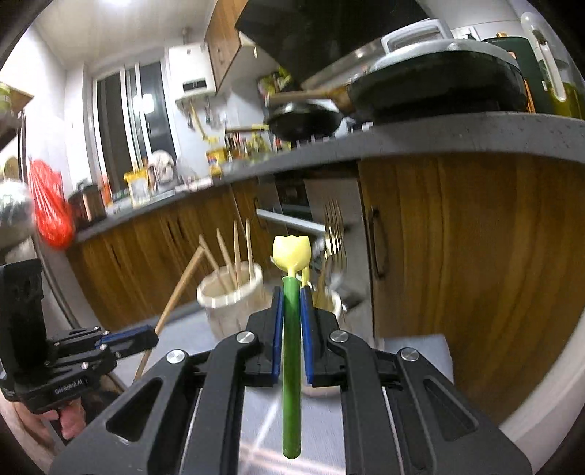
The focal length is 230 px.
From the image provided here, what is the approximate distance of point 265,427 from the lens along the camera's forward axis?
0.201 metres

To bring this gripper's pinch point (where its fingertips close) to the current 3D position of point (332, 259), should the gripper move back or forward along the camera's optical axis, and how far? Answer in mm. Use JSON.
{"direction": "forward", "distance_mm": 124}

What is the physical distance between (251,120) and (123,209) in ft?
4.049

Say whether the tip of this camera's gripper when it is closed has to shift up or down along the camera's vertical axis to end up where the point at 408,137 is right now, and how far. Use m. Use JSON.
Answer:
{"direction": "up", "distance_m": 0.173}

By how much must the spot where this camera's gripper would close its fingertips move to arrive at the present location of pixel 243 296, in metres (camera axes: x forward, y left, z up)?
(0.094, 0.049, -0.021)

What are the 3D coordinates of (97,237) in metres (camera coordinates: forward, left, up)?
(0.973, 1.147, 0.014)

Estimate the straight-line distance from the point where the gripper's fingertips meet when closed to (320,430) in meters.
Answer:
0.191

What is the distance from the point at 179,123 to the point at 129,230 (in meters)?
1.029

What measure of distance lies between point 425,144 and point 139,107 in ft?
7.355

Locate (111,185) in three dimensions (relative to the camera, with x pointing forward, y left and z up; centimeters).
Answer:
(146.2, 155.1, 47.2)

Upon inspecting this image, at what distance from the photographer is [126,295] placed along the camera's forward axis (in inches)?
43.91

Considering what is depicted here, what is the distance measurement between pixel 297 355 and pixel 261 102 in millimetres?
1884

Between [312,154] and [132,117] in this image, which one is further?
[132,117]

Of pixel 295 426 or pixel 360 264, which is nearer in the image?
pixel 295 426

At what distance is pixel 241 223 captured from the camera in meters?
1.391

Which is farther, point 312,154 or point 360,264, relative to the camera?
point 360,264

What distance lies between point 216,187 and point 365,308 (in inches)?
43.38

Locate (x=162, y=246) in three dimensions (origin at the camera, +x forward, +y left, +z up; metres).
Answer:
(1.195, 0.763, -0.036)

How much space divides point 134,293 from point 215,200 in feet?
2.615

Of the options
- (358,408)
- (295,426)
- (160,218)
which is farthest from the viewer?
(160,218)

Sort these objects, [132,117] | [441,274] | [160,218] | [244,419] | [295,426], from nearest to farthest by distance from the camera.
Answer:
[295,426] → [244,419] → [441,274] → [160,218] → [132,117]

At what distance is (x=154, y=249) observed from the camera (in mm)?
1174

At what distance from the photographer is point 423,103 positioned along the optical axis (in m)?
0.203

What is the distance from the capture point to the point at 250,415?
0.221 metres

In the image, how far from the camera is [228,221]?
1.365 metres

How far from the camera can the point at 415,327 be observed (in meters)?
0.388

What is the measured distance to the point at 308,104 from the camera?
856 mm
